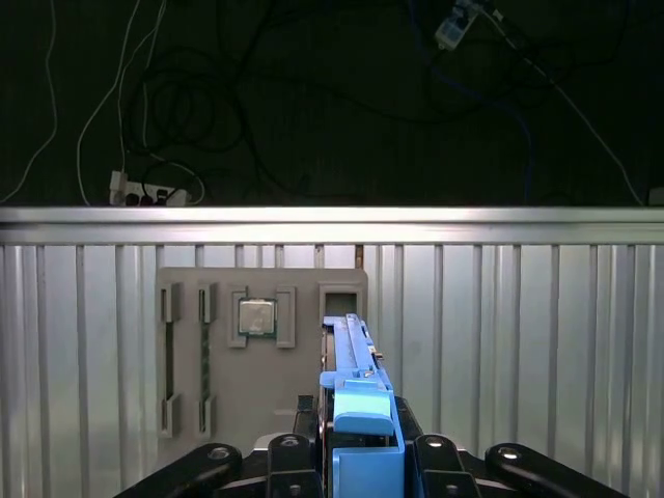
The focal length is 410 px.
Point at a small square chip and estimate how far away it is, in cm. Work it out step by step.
Location: (257, 316)
Endpoints: (257, 299), (257, 335)
Apparent size = 335 − 299 = 36 px
Physical size ≈ 3.5 cm
Distance from the camera = focal length × physical size / apparent size = 410 × 3.5 / 36 = 39.9 cm
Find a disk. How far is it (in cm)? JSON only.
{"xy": [352, 363], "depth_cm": 16.9}
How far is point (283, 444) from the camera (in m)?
0.107
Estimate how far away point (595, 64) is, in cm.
123.1
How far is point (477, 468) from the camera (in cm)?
10.6
